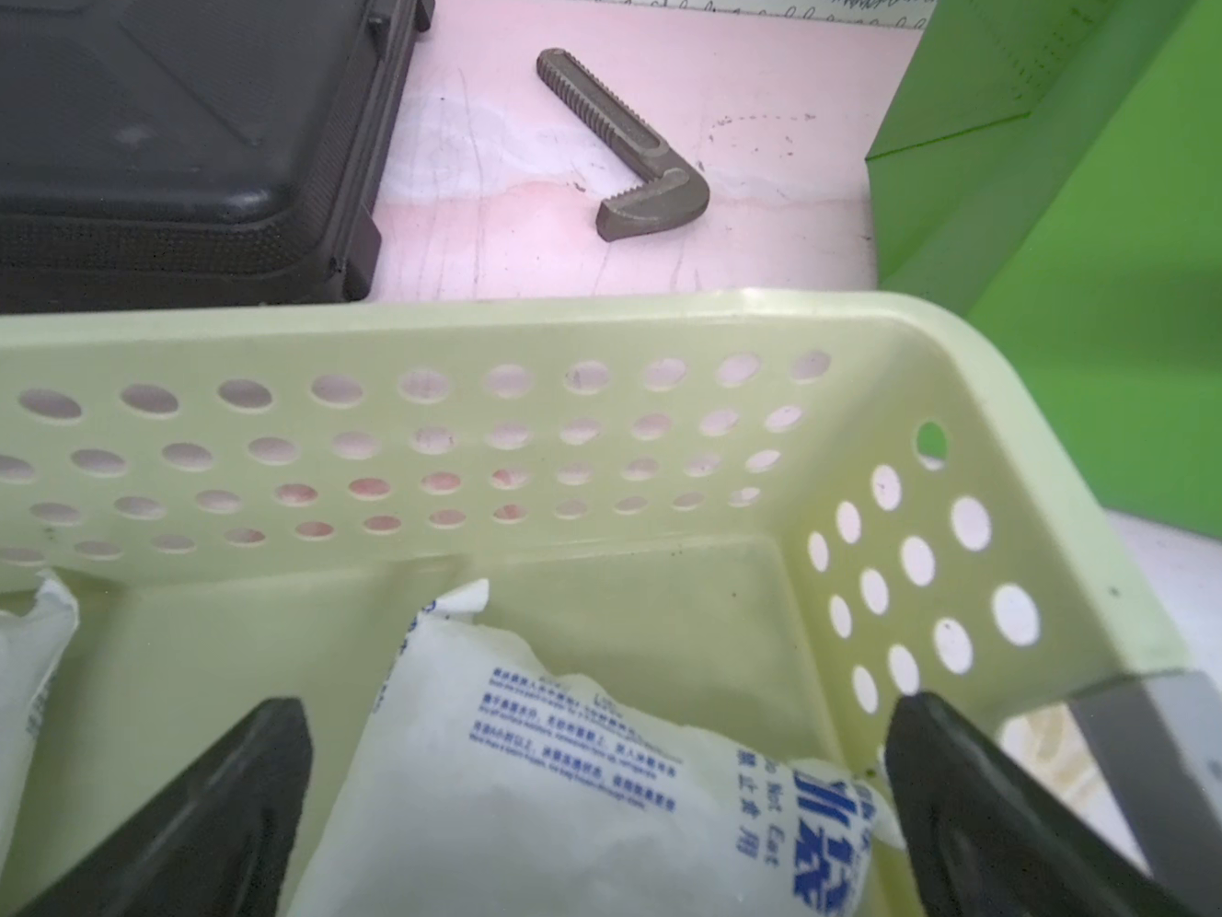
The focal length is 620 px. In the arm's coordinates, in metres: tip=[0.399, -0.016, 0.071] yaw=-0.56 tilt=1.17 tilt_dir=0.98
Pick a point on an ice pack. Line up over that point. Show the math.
Ice pack: pixel (567, 799)
Where the gripper would land: (593, 757)
Error right in the image ≈ -0.004 m
Error up in the image ≈ -0.005 m
Image right, in the arm's axes = (cos(yaw), sin(yaw)) = (cos(-0.56), sin(-0.56)) = (0.847, -0.531)
Image up, in the arm's axes = (-sin(yaw), cos(yaw)) = (0.531, 0.847)
Move = error right * image right + error up * image up = -0.004 * (0.847, -0.531) + (-0.005) * (0.531, 0.847) = (-0.006, -0.002) m
Target = tip + move = (0.399, -0.016) + (-0.006, -0.002) = (0.393, -0.018) m
Length of the move = sqrt((-0.006)^2 + (-0.002)^2) = 0.006 m
Lined up already (within 0.02 m)? 0.006 < 0.02, so yes
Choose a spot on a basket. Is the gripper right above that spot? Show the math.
Basket: pixel (397, 340)
Where the gripper would land: (593, 757)
Error right in the image ≈ -0.035 m
Error up in the image ≈ 0.051 m
Image right, in the arm's axes = (cos(yaw), sin(yaw)) = (cos(-0.56), sin(-0.56)) = (0.847, -0.531)
Image up, in the arm's axes = (-sin(yaw), cos(yaw)) = (0.531, 0.847)
Move = error right * image right + error up * image up = -0.035 * (0.847, -0.531) + 0.051 * (0.531, 0.847) = (-0.003, 0.062) m
Target = tip + move = (0.399, -0.016) + (-0.003, 0.062) = (0.396, 0.046) m
Length of the move = sqrt((-0.003)^2 + 0.062^2) = 0.062 m
Lined up (within 0.02 m)? 0.062 >= 0.02, so no
